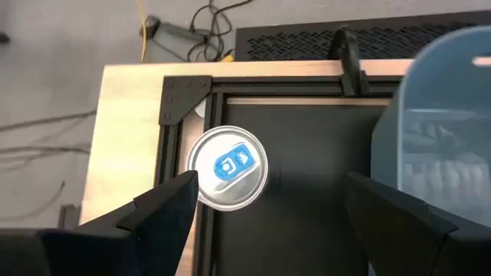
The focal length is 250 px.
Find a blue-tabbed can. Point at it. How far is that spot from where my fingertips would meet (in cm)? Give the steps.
Where the fingertips would meet: pixel (271, 183), depth ≈ 11.0 cm
Blue-tabbed can: pixel (228, 168), depth ≈ 15.6 cm
Forward = object depth - fingertip depth = 15.6 - 11.0 = 4.6 cm
Right of the fingertips ≈ -2.3 cm
Down from the fingertips ≈ -0.2 cm
Distance = √(forward² + right² + down²) = √(4.6² + (-2.3)² + (-0.2)²) = 5.1 cm
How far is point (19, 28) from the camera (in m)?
1.553
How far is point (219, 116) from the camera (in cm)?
28.9
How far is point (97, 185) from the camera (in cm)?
31.3
